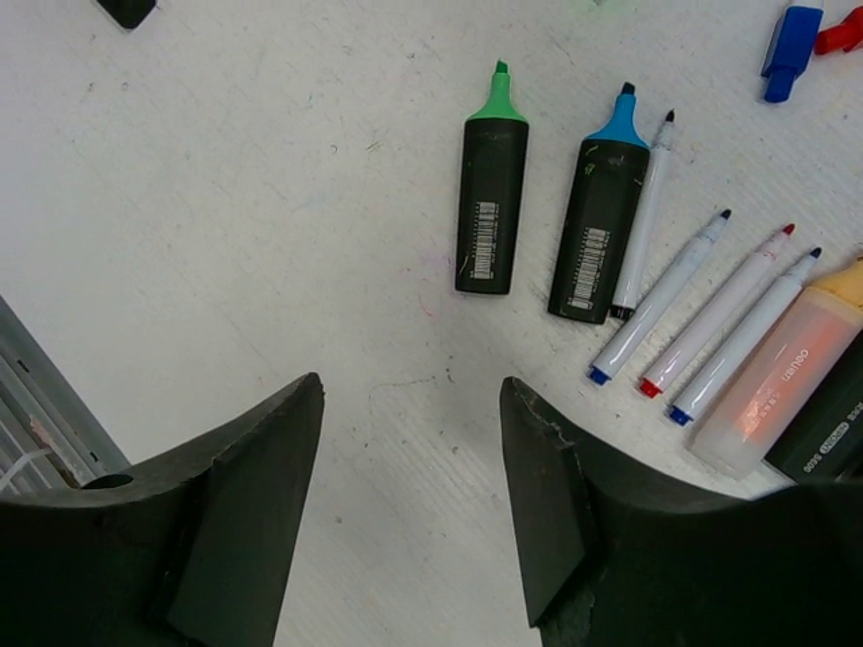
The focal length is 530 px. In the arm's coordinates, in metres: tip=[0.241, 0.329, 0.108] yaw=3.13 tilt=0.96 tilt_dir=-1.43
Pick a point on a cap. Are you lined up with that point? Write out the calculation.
Cap: at (796, 34)
Going straight down, the gripper lands at: (460, 379)
Error right in the image ≈ 0.132 m
Error up in the image ≈ 0.135 m
Image right, in the arm's axes = (cos(yaw), sin(yaw)) = (cos(3.13), sin(3.13)) = (-1.000, 0.012)
Image up, in the arm's axes = (-sin(yaw), cos(yaw)) = (-0.012, -1.000)
Move = error right · image right + error up · image up = 0.132 · (-1.000, 0.012) + 0.135 · (-0.012, -1.000) = (-0.134, -0.133) m
New position = tip + move = (0.241, 0.329) + (-0.134, -0.133) = (0.107, 0.196) m
Distance to move = √((-0.134)² + (-0.133)²) = 0.189 m
Lined up (within 0.02 m)? 0.189 ≥ 0.02, so no
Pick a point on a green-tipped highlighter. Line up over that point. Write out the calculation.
Green-tipped highlighter: at (495, 131)
Going straight down, the gripper lands at: (460, 379)
Error right in the image ≈ 0.018 m
Error up in the image ≈ 0.103 m
Image right, in the arm's axes = (cos(yaw), sin(yaw)) = (cos(3.13), sin(3.13)) = (-1.000, 0.012)
Image up, in the arm's axes = (-sin(yaw), cos(yaw)) = (-0.012, -1.000)
Move = error right · image right + error up · image up = 0.018 · (-1.000, 0.012) + 0.103 · (-0.012, -1.000) = (-0.019, -0.103) m
New position = tip + move = (0.241, 0.329) + (-0.019, -0.103) = (0.222, 0.226) m
Distance to move = √((-0.019)² + (-0.103)²) = 0.105 m
Lined up already (within 0.02 m)? 0.105 ≥ 0.02, so no
